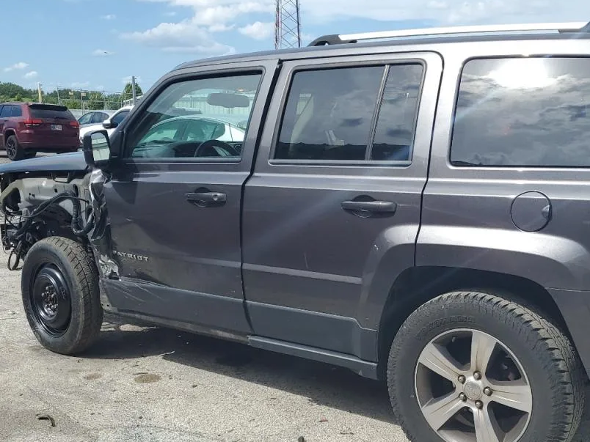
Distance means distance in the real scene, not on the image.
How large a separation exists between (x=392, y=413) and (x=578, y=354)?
137cm

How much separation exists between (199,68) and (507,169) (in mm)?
2172

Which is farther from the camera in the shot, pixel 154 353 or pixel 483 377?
pixel 154 353

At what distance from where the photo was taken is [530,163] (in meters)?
3.08

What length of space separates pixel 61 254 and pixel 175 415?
158 centimetres

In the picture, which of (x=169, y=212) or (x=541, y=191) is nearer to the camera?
(x=541, y=191)

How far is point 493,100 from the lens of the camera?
3231 mm

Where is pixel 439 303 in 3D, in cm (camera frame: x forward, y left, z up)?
(324, -66, -37)

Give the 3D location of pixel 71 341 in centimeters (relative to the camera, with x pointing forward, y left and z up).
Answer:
(506, 150, -82)

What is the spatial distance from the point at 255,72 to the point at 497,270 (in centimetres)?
193

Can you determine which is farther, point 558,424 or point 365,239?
point 365,239

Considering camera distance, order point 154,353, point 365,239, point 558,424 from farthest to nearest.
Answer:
point 154,353
point 365,239
point 558,424

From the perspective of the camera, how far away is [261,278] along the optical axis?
3.97 metres

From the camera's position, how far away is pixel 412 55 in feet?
11.6

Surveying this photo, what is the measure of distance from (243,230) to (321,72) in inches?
37.5

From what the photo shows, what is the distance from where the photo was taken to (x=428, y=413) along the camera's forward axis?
10.8 feet

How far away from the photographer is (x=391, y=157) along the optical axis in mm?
3505

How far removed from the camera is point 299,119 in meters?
3.96

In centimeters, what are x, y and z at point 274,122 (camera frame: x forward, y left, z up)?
(404, 11, 54)

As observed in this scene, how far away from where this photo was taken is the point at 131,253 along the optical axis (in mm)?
4696

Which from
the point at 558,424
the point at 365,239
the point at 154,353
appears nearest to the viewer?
the point at 558,424

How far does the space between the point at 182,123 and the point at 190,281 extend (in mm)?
992

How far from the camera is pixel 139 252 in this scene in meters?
4.64
